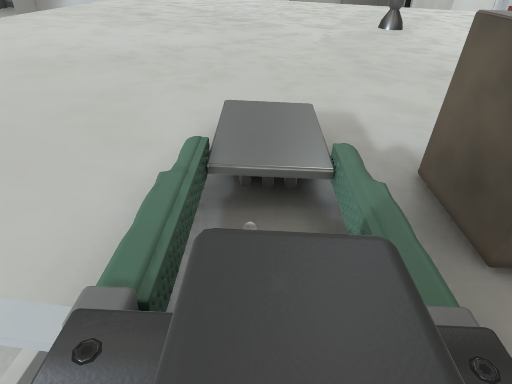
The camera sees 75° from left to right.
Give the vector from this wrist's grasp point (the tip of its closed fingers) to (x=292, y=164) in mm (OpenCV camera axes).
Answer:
(10, 6, -15)

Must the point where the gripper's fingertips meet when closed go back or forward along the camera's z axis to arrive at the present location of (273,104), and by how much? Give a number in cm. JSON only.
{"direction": "forward", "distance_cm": 5.0}

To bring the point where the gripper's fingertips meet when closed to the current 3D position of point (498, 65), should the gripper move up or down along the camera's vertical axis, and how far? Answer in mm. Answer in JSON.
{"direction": "up", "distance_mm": 31}

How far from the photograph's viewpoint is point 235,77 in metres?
0.34

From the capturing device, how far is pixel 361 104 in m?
0.29

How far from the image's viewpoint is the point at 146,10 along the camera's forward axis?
2.537ft

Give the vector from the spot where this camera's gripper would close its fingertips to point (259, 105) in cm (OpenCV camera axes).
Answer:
(-0.5, -3.7, 4.8)

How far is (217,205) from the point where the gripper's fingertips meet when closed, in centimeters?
3.7

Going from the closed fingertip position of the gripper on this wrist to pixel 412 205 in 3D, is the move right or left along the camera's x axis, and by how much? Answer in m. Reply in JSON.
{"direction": "right", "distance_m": 0.072}

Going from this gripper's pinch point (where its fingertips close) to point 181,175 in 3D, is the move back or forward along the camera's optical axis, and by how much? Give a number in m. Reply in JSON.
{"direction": "back", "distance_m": 0.040}

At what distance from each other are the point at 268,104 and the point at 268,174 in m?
0.08

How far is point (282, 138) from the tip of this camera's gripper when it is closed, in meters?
0.01

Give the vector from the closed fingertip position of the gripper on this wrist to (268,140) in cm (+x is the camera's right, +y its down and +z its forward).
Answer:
(-0.1, -0.8, 0.5)

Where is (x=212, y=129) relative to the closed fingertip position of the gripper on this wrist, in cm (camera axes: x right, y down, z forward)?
(-3.8, -2.6, 6.7)

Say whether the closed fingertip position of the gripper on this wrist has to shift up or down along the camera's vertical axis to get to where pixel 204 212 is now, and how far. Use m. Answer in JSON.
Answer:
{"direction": "down", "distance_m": 0.028}

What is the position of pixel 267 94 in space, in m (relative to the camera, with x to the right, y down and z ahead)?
(0.011, -0.089, 0.303)

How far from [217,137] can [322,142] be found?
0.180ft

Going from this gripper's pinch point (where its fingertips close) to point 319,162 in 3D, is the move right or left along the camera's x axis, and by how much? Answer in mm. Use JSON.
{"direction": "right", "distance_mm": 23}

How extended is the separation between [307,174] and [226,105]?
0.291 ft

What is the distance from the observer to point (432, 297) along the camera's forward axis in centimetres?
8.2
